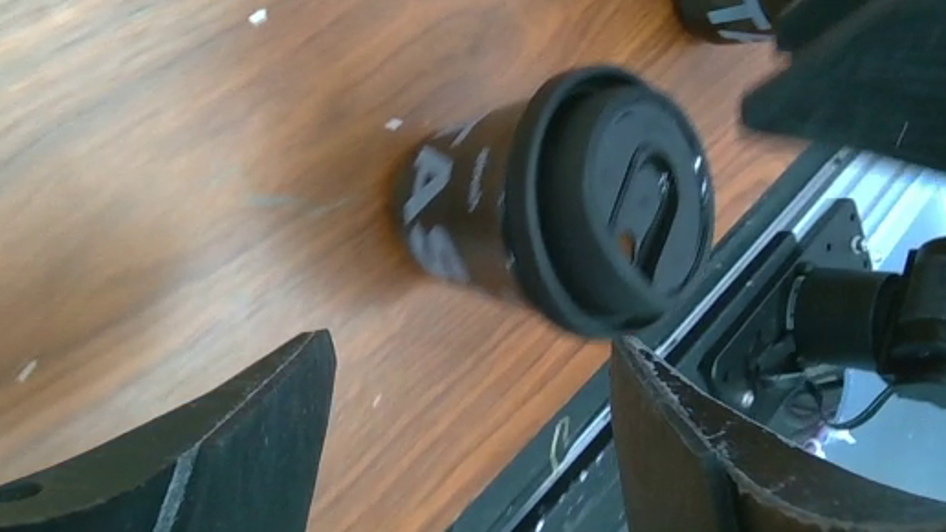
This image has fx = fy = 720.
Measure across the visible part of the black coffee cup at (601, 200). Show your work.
True size ≈ 10.1 cm
Edge pixels: (441, 277), (702, 152)
Size in the image = sqrt((702 - 441)^2 + (277 - 152)^2) = 289 px
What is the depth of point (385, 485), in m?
0.289
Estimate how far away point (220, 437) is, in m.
0.091
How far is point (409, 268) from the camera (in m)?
0.294
